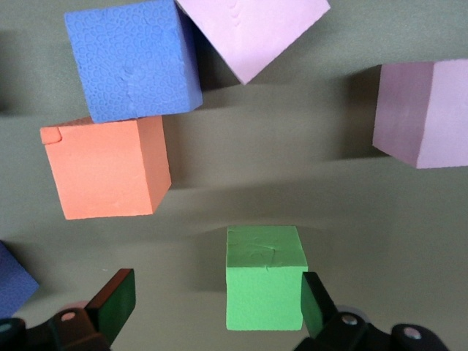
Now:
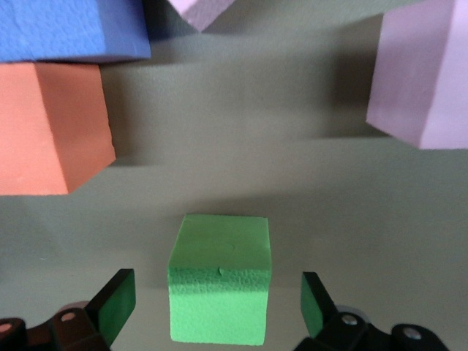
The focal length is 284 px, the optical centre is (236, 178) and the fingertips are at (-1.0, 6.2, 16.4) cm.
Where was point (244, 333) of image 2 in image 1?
[286, 320]
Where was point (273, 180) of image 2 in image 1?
[299, 195]
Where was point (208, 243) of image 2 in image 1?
[253, 248]
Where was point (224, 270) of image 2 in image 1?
[270, 268]
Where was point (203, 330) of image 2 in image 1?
[253, 319]
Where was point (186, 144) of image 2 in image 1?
[229, 169]
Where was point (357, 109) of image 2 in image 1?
[365, 136]
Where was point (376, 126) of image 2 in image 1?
[381, 149]
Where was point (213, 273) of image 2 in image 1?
[262, 271]
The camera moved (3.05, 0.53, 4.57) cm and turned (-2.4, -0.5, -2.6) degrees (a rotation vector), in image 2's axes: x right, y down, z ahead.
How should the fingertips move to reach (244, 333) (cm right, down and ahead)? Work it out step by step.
Match in image 1: (286, 320)
Lens distortion: small
Without the rotation = (286, 320) rotated by (2.4, 0.5, 2.6) degrees = (281, 308)
Shift in x = 281 − 244 = 37 px
Pixels from centre = 281 − 236 = 45 px
Depth = (focal length × move right − pixels from centre × move ahead) ÷ shift = (284 × 3.05 − 45 × 4.57) ÷ 37 = (866.2 − 205.65) ÷ 37 = 660.55 ÷ 37 = 17.9 cm
Right of the camera = (x − centre x) × depth ÷ focal length = (244 − 236) × 17.9 ÷ 284 = 0.5 cm
Down from the camera = (y − centre y) × depth ÷ focal length = (333 − 178) × 17.9 ÷ 284 = 9.8 cm
Offset = (right, down, depth) − fingertips = (0.5, 9.8, 17.9) − (-1.0, 6.2, 16.4) = (1.5, 3.6, 1.5) cm
Would the fingertips close on that exact spot? no
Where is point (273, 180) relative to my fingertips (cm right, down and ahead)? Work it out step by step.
Match in image 1: (299, 195)
Lens distortion: small
Without the rotation = (299, 195) rotated by (2.4, 0.5, 2.6) degrees = (301, 186)
Shift in x = 301 − 273 = 28 px
Pixels from centre = 301 − 236 = 65 px
Depth = (focal length × move right − pixels from centre × move ahead) ÷ shift = (284 × 3.05 − 65 × 4.57) ÷ 28 = (866.2 − 297.05) ÷ 28 = 569.15 ÷ 28 = 20.3 cm
Right of the camera = (x − centre x) × depth ÷ focal length = (273 − 236) × 20.3 ÷ 284 = 2.6 cm
Down from the camera = (y − centre y) × depth ÷ focal length = (180 − 178) × 20.3 ÷ 284 = 0.1 cm
Offset = (right, down, depth) − fingertips = (2.6, 0.1, 20.3) − (-1.0, 6.2, 16.4) = (3.6, -6.1, 3.9) cm
Would the fingertips close on that exact spot? no
